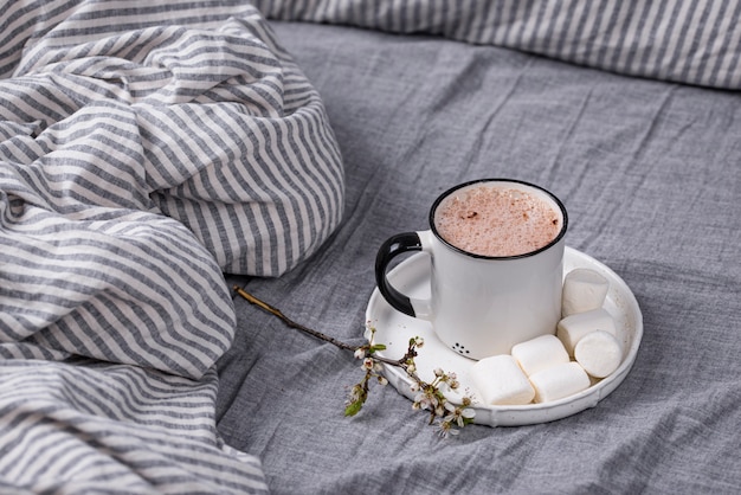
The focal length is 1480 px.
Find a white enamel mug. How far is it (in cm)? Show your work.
Location: (482, 283)
Edges: (378, 283), (560, 283)
Apparent span = 560 − 378 = 182 px
Actual span ≈ 11.2 cm
Depth = focal length × actual span ÷ apparent span = 1480 × 11.2 ÷ 182 = 91.1 cm
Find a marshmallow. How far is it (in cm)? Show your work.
Location: (559, 381)
Edges: (535, 389), (586, 374)
Apparent span = √((586 − 535)² + (389 − 374)²) = 53 px
Actual span ≈ 3.2 cm
Depth = focal length × actual span ÷ apparent span = 1480 × 3.2 ÷ 53 = 89.4 cm
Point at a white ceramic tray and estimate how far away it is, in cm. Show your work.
Location: (461, 366)
Edges: (366, 335), (636, 354)
Apparent span = √((636 − 366)² + (354 − 335)²) = 271 px
Actual span ≈ 17.4 cm
Depth = focal length × actual span ÷ apparent span = 1480 × 17.4 ÷ 271 = 95.0 cm
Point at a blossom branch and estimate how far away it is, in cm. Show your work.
Location: (373, 368)
Edges: (233, 288), (472, 420)
Apparent span = √((472 − 233)² + (420 − 288)²) = 273 px
Actual span ≈ 16.4 cm
Depth = focal length × actual span ÷ apparent span = 1480 × 16.4 ÷ 273 = 88.9 cm
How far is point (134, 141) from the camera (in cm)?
96.4
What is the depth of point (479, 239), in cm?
90.0
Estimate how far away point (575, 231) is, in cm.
104.5
